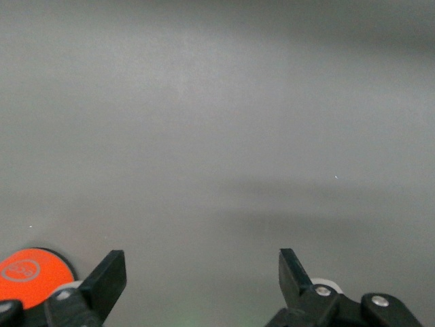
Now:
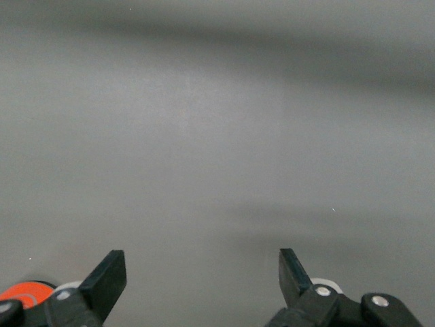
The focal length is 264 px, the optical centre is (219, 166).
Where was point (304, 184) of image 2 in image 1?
[307, 151]
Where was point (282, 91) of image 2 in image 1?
[286, 51]
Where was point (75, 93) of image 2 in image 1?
[66, 54]
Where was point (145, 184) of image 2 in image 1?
[143, 151]
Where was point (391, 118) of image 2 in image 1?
[401, 81]
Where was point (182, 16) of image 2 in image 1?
out of view
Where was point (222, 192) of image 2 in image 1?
[223, 159]
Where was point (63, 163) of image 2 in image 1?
[57, 129]
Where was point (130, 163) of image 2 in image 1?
[127, 130]
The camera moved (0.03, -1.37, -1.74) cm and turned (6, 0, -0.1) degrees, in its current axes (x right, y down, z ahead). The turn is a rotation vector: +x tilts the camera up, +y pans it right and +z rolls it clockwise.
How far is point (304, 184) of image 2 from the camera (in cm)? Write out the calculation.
In image 1: (307, 151)
Lens distortion: small
With the camera's turn undone = (307, 151) rotated by (-6, 0, 0.1) degrees = (307, 179)
Parallax in y = 179 - 184 = -5 px, too small to triangulate
Estimated depth ≈ 58.8 cm
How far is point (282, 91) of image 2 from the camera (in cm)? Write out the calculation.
In image 1: (286, 51)
Lens distortion: small
With the camera's turn undone = (286, 51) rotated by (-6, 0, 0.1) degrees = (284, 83)
Parallax in y = 83 - 91 = -8 px, too small to triangulate
Estimated depth ≈ 57.2 cm
